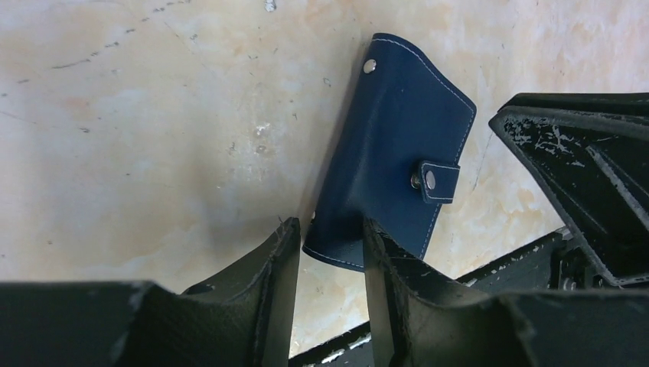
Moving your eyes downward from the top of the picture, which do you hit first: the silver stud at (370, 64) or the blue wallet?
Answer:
the silver stud
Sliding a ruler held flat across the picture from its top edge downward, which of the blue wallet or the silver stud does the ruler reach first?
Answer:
the silver stud
